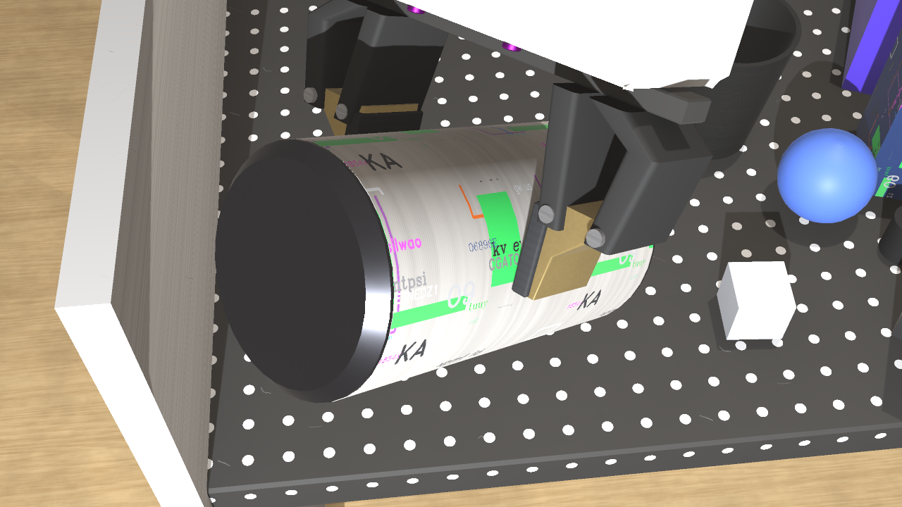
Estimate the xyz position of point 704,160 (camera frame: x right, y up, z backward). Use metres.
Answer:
(0.061, 0.022, -0.251)

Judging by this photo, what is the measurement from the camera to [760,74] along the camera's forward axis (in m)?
0.597

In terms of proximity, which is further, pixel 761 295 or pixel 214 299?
pixel 214 299

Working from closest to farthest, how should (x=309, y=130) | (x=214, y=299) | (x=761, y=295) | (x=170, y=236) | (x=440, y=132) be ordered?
1. (x=440, y=132)
2. (x=170, y=236)
3. (x=761, y=295)
4. (x=214, y=299)
5. (x=309, y=130)

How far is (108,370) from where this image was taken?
0.410m

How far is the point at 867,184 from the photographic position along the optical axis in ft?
1.962

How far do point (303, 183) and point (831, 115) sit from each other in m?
0.537

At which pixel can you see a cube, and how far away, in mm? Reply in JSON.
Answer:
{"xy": [755, 300], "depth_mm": 562}

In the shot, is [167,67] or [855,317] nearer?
[167,67]

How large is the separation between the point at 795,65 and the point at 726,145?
0.368ft

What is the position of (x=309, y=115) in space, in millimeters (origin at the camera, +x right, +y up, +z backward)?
(-95, 92, -691)

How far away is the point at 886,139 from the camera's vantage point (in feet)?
2.000

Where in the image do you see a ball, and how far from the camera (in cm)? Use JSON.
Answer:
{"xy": [826, 175], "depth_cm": 59.4}

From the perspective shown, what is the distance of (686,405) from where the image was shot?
1.832 ft

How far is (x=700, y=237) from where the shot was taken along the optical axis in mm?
628

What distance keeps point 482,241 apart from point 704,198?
0.418 m

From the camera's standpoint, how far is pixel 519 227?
0.269 metres

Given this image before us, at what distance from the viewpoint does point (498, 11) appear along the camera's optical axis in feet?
0.814

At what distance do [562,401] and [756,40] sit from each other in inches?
10.48
